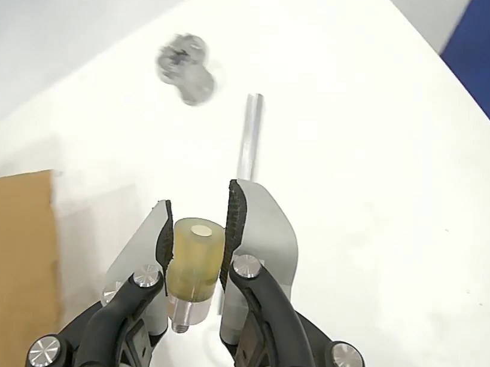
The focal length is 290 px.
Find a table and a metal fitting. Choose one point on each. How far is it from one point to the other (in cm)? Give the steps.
Table: at (376, 190), depth ≈ 25.0 cm
Metal fitting: at (186, 67), depth ≈ 28.9 cm
Offset across the image ≈ 21.2 cm
Depth offset = 28.9 - 25.0 = 3.9 cm
Straight-line distance = √(offset across the image² + depth offset²) = √(21.2² + 3.9²) = 21.6 cm
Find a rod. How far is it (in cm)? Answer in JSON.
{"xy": [250, 136], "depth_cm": 28.8}
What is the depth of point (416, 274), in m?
0.225
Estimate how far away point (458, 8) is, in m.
0.847
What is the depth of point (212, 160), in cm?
31.1
